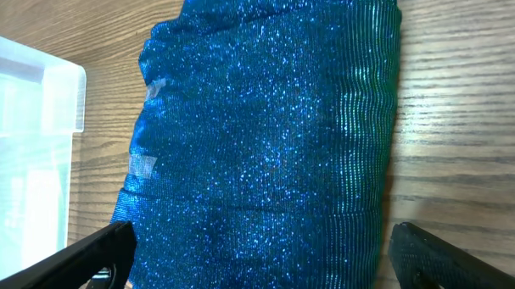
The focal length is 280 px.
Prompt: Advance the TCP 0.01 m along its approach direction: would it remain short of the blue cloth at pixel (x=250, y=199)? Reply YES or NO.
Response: YES

